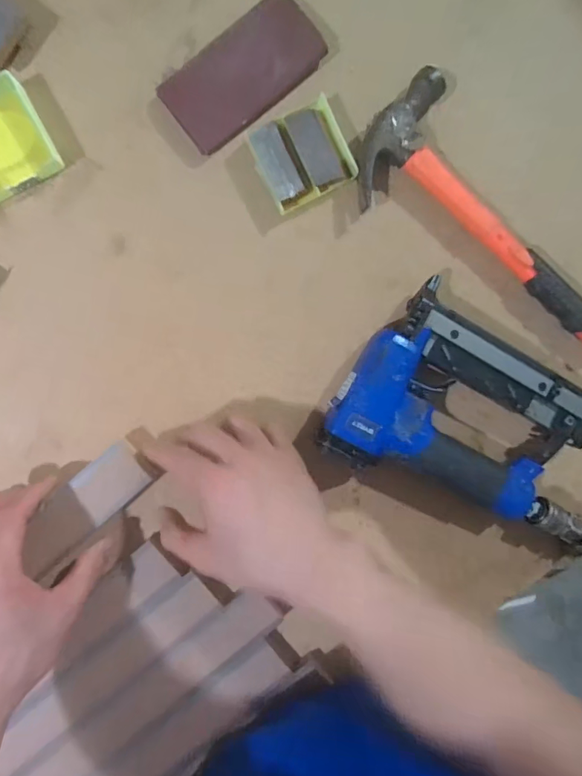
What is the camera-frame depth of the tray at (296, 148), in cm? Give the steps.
Edges: (259, 176), (343, 134)
Actual span parallel to the image plane ≈ 6.9 cm
Span in pixels = √((343 - 259)² + (176 - 134)²) = 94 px
Focal length ≈ 460 px
Depth = focal length × actual span / span in pixels = 460 × 6.9 / 94 = 33.8 cm
